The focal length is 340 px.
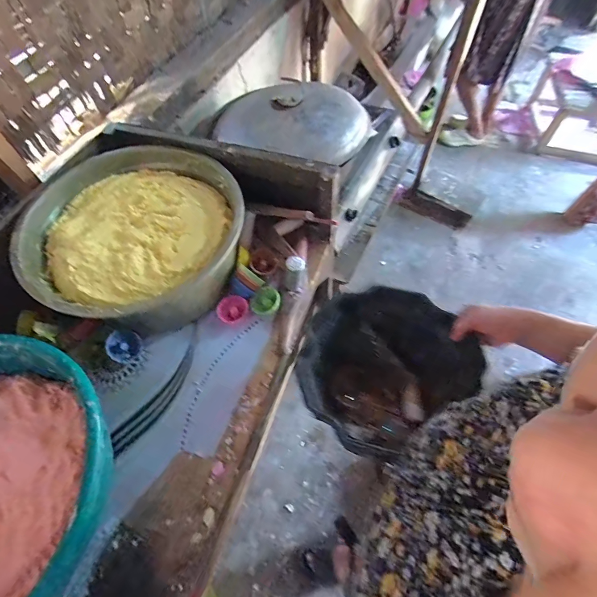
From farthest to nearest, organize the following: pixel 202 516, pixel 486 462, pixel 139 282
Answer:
pixel 139 282 → pixel 202 516 → pixel 486 462

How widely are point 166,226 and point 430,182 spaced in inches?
63.13

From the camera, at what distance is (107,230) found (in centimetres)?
65.6

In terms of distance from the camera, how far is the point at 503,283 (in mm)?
1649

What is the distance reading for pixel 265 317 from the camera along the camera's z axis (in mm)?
710

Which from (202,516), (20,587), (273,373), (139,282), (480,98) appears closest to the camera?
(20,587)

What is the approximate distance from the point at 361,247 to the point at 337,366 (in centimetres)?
65.3

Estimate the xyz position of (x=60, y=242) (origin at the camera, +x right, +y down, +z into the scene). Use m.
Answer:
(-0.456, -0.109, 0.662)

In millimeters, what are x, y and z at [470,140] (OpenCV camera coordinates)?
(1010, -932, 2021)

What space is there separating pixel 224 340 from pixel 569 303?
66.92 inches

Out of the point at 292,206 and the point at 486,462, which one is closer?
the point at 486,462

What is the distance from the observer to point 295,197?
2.405 ft

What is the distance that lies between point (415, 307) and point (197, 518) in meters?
0.492

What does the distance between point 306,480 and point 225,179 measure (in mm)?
1051

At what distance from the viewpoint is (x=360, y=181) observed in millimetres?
1189

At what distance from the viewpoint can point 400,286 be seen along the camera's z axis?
66.06 inches

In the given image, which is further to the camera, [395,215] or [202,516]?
[395,215]

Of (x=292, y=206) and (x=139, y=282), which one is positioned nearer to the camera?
(x=139, y=282)

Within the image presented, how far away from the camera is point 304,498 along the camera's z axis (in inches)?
47.26

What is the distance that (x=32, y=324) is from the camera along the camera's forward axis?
0.677m

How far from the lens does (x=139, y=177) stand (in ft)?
2.480

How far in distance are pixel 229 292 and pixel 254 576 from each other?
0.983 m

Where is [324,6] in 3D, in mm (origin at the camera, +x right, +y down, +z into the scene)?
(106, -1195, 1406)
